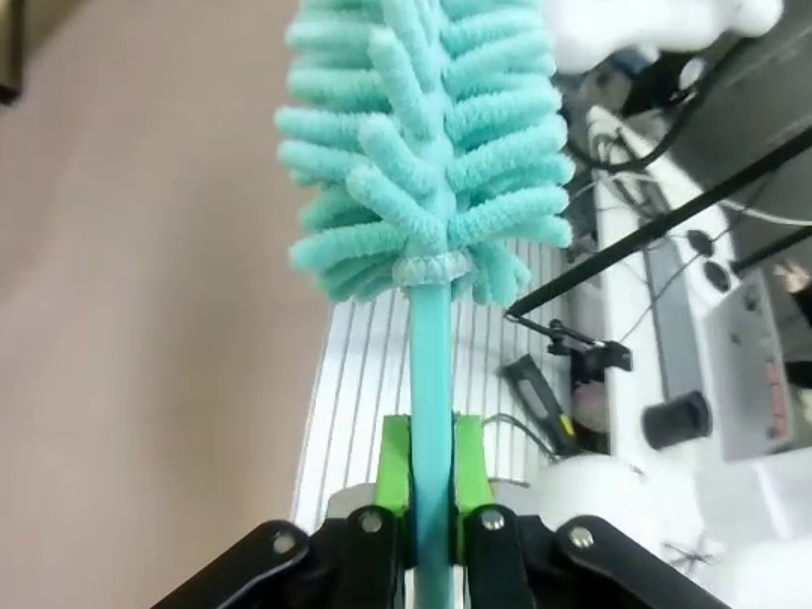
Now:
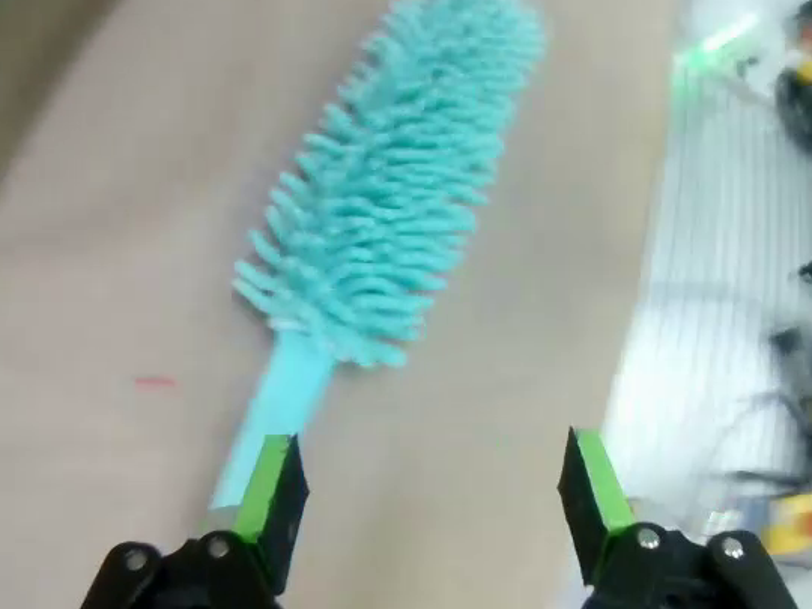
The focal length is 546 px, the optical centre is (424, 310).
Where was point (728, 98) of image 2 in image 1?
hidden
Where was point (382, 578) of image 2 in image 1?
[139, 540]
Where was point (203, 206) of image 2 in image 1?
[20, 289]
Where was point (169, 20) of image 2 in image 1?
[1, 158]
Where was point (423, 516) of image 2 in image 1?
[163, 496]
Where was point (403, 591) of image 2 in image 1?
[155, 551]
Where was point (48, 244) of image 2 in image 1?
out of view
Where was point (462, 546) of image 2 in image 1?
[194, 519]
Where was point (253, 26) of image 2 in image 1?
[55, 164]
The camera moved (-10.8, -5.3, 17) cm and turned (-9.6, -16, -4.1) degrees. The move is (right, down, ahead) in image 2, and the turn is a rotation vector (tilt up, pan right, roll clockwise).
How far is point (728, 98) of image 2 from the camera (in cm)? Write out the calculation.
In image 1: hidden, so can't triangulate
Depth by eye ~ 69.5 cm
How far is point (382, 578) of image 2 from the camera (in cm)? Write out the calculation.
In image 1: (139, 540)
Lens distortion: too large to triangulate
Depth by eye ~ 30.4 cm
